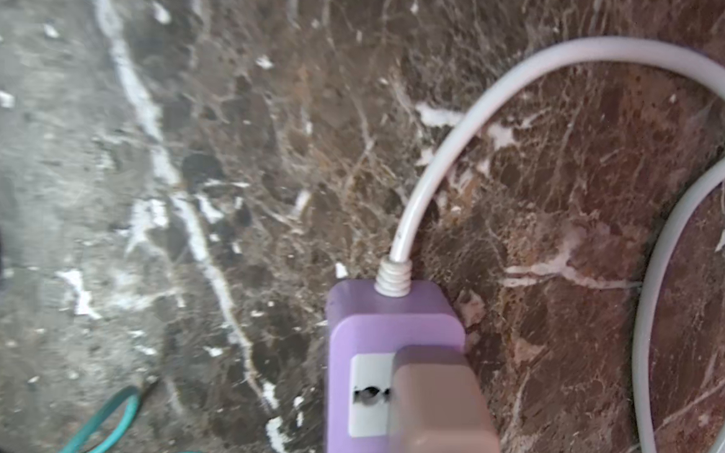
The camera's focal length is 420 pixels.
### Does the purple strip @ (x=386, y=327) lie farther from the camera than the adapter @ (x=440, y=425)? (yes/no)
yes

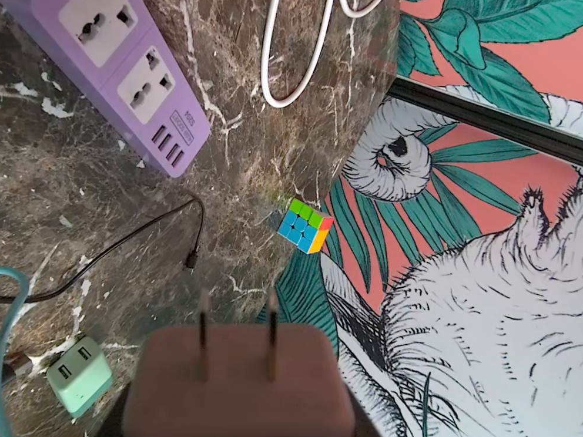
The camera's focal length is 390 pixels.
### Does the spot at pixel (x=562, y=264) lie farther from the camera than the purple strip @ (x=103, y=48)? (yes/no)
yes

